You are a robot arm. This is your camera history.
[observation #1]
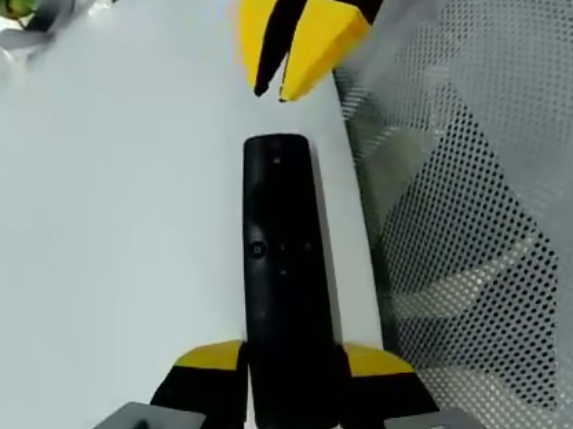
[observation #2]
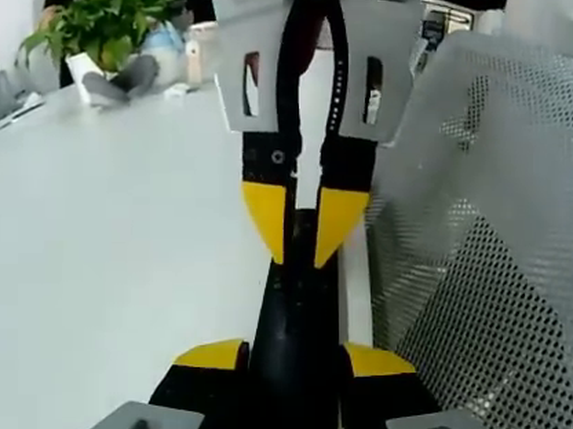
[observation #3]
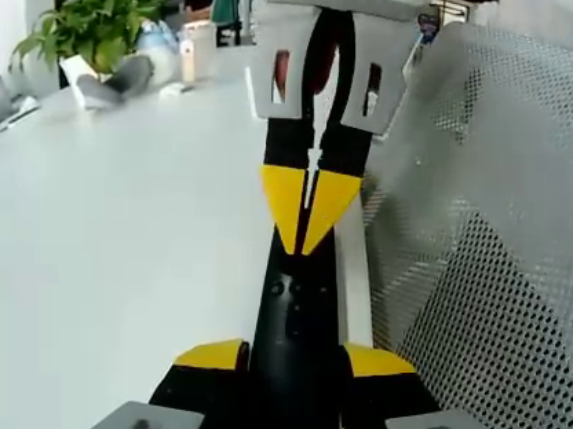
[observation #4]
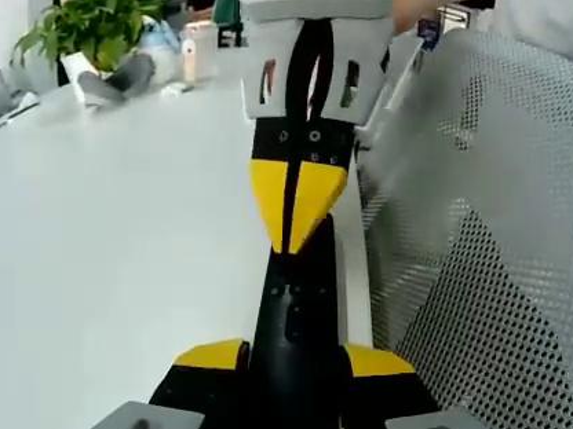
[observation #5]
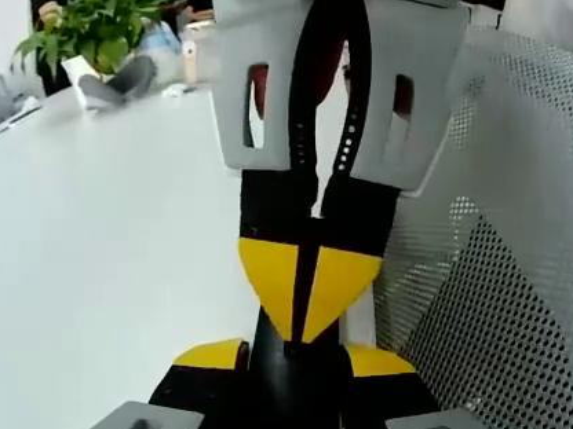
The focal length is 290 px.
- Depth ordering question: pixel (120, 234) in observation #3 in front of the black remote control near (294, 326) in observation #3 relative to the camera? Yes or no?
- no
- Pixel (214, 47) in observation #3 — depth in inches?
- 21.2 inches
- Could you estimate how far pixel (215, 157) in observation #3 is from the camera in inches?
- 11.3 inches
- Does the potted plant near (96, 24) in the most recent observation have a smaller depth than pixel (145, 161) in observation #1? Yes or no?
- no
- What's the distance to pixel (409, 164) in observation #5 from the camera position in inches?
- 3.1 inches
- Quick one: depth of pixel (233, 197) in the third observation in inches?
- 9.1 inches
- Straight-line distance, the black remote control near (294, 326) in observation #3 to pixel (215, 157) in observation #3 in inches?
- 8.4 inches
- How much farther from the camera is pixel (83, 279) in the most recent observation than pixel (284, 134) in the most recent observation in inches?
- 2.9 inches
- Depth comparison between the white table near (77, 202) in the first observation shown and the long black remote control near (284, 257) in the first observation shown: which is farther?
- the white table
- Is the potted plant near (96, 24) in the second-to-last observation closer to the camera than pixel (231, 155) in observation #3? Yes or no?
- no
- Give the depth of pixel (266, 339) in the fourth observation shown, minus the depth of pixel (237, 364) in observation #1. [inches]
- 1.0 inches
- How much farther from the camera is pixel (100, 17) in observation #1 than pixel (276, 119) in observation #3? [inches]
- 7.1 inches
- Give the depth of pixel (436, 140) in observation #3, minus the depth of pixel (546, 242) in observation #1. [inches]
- 3.5 inches
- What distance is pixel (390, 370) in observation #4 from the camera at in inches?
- 3.1 inches
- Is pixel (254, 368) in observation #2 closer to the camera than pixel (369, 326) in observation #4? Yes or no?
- yes
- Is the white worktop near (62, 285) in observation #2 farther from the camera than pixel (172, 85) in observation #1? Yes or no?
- no
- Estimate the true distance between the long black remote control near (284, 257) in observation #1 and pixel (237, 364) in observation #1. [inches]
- 1.9 inches
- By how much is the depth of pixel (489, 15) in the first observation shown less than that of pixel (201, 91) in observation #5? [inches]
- 16.6 inches
